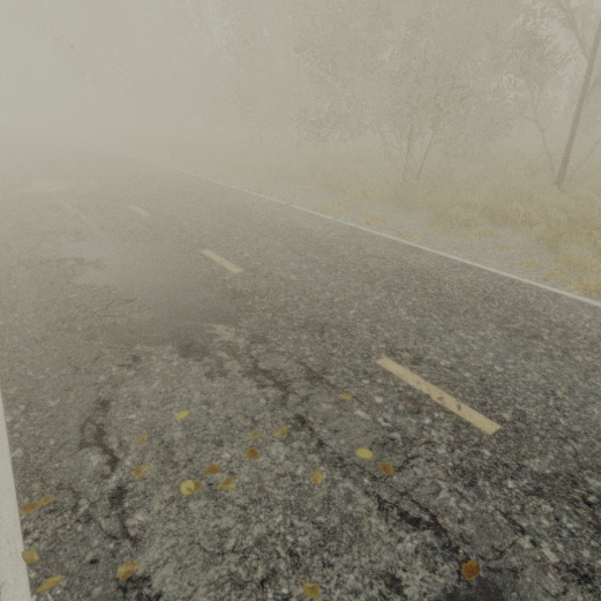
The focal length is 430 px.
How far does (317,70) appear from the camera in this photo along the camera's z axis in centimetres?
1589

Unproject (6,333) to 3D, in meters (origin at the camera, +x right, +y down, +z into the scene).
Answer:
(-4.03, 0.47, 6.18)

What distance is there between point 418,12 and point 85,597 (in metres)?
20.1

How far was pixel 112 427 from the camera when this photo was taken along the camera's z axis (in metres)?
4.22

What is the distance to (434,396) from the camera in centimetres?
421

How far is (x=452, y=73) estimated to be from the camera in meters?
12.9

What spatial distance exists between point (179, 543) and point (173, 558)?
4.2 inches

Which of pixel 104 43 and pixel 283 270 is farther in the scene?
pixel 104 43

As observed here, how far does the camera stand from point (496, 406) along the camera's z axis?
13.2 feet

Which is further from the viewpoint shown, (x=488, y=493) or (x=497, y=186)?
(x=497, y=186)

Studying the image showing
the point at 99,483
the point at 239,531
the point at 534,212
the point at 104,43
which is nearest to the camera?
the point at 239,531

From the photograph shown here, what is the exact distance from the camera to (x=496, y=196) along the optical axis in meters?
11.2

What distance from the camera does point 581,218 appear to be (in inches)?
378

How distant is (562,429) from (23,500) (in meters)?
4.62

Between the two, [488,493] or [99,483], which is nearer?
[488,493]

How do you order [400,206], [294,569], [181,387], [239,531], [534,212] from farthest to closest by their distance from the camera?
1. [400,206]
2. [534,212]
3. [181,387]
4. [239,531]
5. [294,569]

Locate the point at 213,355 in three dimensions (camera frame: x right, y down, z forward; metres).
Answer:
(-1.02, 0.66, 5.19)

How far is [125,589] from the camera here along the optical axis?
2809 mm

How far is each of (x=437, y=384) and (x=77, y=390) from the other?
153 inches

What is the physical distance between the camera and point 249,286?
6944 millimetres

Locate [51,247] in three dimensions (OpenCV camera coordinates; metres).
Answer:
(-5.18, -1.09, 9.43)

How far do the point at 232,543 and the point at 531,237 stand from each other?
29.8ft

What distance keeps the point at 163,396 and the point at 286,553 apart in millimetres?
2251
